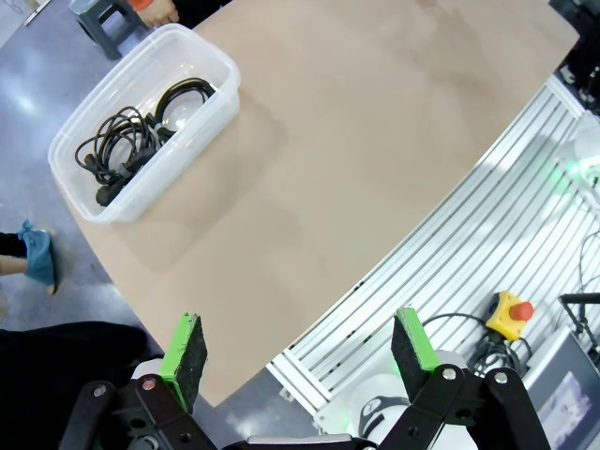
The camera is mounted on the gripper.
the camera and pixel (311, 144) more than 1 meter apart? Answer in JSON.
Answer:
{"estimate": false}
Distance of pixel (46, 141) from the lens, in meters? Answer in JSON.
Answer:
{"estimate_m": 1.655}
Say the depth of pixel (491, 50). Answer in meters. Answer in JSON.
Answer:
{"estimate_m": 0.559}
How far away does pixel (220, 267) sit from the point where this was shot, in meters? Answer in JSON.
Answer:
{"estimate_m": 0.539}
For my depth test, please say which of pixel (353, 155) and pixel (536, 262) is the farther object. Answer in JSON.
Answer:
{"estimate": "pixel (536, 262)"}
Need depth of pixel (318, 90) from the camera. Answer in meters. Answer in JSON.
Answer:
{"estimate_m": 0.569}
